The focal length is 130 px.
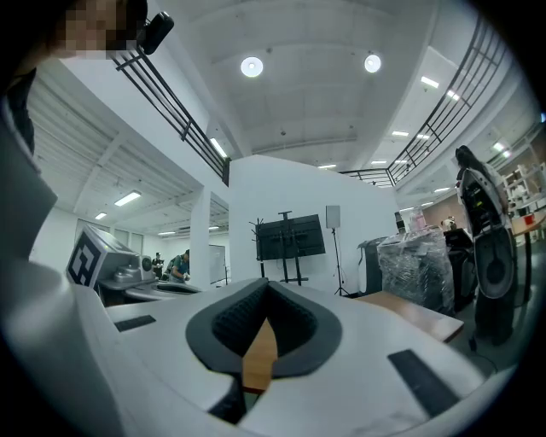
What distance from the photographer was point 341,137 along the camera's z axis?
5.09 m

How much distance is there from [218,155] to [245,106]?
2.38 meters

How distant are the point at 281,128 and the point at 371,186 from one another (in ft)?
13.56

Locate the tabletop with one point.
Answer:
(409,309)

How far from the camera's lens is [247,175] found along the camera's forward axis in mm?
3016

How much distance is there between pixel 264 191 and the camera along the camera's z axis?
2.81 metres

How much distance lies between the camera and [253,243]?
8.467 ft

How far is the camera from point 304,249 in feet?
6.80

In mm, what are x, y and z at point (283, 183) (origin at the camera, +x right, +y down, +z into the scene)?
(306, -760, 2782)

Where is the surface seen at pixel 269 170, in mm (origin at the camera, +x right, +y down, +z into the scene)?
(-15, -1112, 2933)

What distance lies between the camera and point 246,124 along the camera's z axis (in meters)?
4.34

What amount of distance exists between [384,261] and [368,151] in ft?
21.56

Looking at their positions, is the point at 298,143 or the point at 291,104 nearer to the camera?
the point at 291,104

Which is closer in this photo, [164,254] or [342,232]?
[342,232]

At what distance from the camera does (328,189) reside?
2569 mm

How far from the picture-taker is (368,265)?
1.61 m

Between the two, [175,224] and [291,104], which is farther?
[175,224]

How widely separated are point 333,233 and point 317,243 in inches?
13.84
